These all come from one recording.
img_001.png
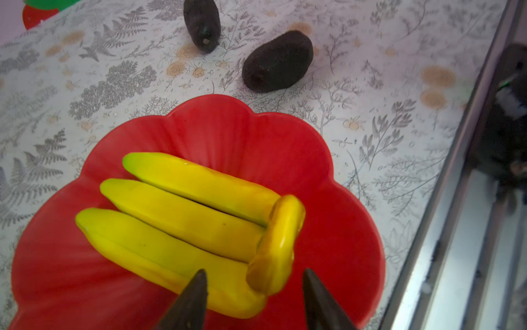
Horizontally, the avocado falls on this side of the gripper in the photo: right
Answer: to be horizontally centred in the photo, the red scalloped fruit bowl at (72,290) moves right.
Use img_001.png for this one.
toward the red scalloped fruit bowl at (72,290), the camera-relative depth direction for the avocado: closer
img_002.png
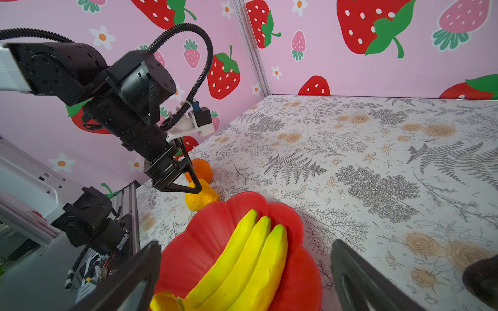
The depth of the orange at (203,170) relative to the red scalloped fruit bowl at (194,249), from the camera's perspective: farther.
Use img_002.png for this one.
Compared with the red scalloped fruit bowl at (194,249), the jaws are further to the right in the image.
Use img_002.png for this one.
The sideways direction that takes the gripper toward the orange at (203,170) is left.
